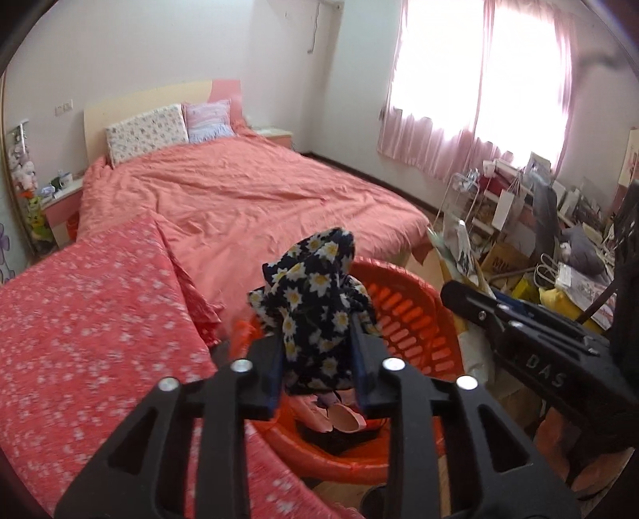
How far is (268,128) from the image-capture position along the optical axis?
2267 millimetres

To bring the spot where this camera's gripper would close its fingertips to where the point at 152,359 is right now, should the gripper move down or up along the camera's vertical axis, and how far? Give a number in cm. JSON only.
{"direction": "down", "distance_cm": 5.3}

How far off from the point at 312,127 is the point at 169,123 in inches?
70.10

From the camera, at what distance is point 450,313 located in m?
0.266

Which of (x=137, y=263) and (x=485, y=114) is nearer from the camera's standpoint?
(x=137, y=263)

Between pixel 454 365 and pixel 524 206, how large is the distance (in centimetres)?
158.8

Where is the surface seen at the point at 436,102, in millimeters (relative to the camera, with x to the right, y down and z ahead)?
(1017, -1369, 1600)

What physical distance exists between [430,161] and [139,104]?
247.2 centimetres

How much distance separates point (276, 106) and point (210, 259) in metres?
2.285

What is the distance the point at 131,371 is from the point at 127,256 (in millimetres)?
177

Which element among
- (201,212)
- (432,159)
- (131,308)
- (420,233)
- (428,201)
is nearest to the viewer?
(131,308)

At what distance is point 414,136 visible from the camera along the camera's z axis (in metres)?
1.908

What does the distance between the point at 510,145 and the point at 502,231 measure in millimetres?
745

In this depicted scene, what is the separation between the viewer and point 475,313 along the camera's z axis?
4.60 inches

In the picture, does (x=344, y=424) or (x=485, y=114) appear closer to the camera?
(x=344, y=424)

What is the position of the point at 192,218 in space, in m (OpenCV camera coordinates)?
(-0.448, -0.153, 0.787)

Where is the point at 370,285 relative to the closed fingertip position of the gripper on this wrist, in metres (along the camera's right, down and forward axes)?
(0.073, -0.001, 0.208)

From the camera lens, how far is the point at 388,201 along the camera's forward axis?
1071mm

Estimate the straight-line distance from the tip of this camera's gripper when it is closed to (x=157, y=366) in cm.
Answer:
15.7

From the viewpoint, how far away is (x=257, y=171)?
120.9cm

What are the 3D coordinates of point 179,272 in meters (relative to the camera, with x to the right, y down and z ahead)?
(-0.265, 0.020, 0.417)

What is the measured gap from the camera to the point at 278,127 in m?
2.387

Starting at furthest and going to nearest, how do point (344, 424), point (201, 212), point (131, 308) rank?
point (201, 212) → point (344, 424) → point (131, 308)

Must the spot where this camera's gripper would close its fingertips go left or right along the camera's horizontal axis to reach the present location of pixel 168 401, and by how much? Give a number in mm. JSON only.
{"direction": "left", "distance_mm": 46}

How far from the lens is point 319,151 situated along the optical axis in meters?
2.798

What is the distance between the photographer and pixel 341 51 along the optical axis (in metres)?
1.965
